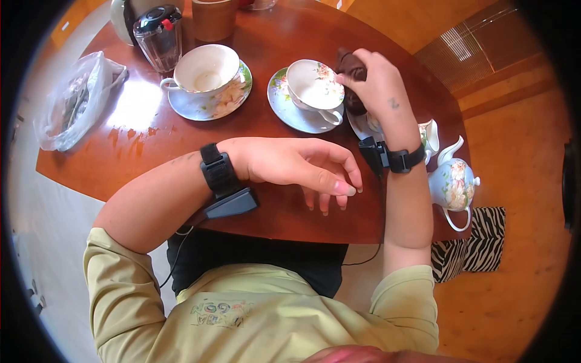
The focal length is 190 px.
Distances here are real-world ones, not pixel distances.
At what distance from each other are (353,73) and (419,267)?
13.35 inches

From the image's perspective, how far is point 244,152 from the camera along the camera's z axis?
0.199 m

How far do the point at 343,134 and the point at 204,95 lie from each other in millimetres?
264

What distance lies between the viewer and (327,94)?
308 mm

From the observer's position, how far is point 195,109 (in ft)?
0.855

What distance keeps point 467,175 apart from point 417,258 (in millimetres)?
238

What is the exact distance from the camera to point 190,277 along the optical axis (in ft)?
1.229

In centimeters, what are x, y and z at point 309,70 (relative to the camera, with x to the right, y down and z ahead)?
(3.1, -20.8, 28.7)

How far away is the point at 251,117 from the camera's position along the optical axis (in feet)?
0.993

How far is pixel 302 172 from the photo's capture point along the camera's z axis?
0.188m

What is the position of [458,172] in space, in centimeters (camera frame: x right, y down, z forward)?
(38.1, -3.0, 29.8)

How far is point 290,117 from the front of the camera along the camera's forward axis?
308 mm

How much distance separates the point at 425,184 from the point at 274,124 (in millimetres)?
279

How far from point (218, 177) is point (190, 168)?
3.7 centimetres

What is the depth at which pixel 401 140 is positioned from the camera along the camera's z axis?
214 millimetres

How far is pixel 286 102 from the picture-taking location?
0.313 meters

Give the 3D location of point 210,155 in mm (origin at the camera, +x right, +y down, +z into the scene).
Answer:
(-94, -36, 198)

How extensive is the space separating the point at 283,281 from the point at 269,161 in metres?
0.275
